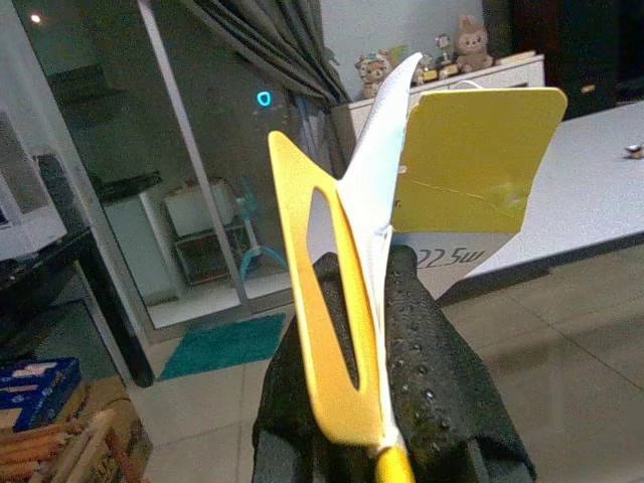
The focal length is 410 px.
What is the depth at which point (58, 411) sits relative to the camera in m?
0.958

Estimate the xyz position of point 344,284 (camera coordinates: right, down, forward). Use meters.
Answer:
(0.003, 0.007, 0.066)

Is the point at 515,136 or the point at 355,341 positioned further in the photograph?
the point at 515,136

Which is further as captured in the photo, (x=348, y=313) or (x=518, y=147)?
(x=518, y=147)

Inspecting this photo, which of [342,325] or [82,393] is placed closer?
[342,325]

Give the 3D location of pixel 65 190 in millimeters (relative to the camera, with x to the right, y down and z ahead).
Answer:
(-865, -163, 1360)

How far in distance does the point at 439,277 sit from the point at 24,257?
1290mm

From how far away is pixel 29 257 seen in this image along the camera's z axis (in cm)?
111.0

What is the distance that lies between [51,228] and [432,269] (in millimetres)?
1367

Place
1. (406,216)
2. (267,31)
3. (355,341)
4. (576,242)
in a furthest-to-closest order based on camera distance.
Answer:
(267,31), (576,242), (406,216), (355,341)

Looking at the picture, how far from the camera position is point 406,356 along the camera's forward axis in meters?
0.059

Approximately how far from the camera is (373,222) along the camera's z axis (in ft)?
0.262

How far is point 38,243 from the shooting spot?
113.0cm

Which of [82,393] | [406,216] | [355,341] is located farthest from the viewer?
[82,393]

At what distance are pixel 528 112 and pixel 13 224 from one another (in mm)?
1309

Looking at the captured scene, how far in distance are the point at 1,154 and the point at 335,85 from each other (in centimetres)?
112.2

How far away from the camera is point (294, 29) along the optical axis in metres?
1.507

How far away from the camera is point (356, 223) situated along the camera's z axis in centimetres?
7.9

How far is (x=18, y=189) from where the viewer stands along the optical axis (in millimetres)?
1101

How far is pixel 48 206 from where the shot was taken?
1211 millimetres

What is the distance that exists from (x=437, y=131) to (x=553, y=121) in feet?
0.095

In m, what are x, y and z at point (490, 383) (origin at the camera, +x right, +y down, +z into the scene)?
(0.025, 0.021, 0.060)

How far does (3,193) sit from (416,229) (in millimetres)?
1270
